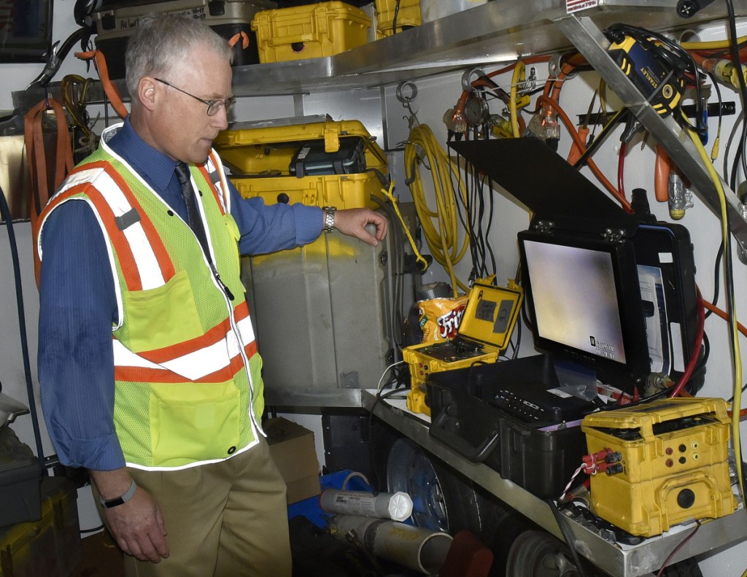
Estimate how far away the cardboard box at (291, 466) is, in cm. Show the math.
Opposite edges: (281, 417), (308, 498)
Physical size ≈ 37.8 cm
Apparent size = √((308 − 281)² + (498 − 417)²) = 85 px
Focal length ≈ 730 px
Distance = focal length × physical size / apparent size = 730 × 37.8 / 85 = 324.6 cm
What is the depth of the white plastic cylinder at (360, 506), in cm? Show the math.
Opposite edges: (319, 497), (413, 508)
Physical size ≈ 36.4 cm
Apparent size = √((413 − 319)² + (508 − 497)²) = 95 px
Distance = focal length × physical size / apparent size = 730 × 36.4 / 95 = 279.7 cm
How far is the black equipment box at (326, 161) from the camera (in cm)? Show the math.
Opposite edges: (289, 164), (366, 158)
Physical size ≈ 26.9 cm
Apparent size = √((366 − 289)² + (164 − 158)²) = 77 px
Distance = focal length × physical size / apparent size = 730 × 26.9 / 77 = 255.0 cm
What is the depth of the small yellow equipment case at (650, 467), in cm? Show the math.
Opposite edges: (586, 467), (729, 467)
Physical size ≈ 29.3 cm
Apparent size = 729 − 586 = 143 px
Distance = focal length × physical size / apparent size = 730 × 29.3 / 143 = 149.6 cm
